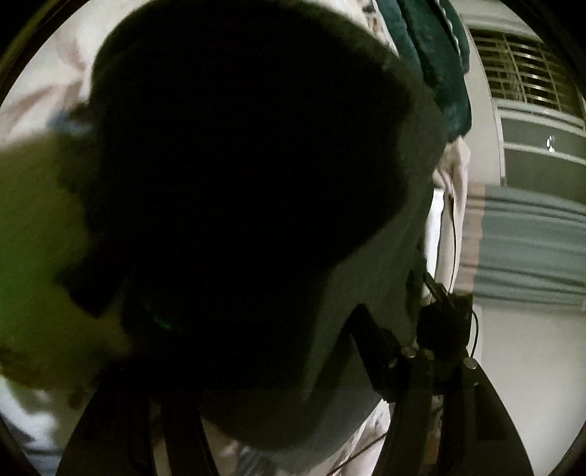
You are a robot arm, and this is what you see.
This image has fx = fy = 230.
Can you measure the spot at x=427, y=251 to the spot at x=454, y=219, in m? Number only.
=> 0.072
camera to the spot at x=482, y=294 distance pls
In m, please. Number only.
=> 1.289
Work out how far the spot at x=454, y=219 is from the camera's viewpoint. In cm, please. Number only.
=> 29.3
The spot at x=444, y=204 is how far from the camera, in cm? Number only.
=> 29.4
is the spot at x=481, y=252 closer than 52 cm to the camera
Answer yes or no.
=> No
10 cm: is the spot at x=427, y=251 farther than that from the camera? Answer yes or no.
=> Yes
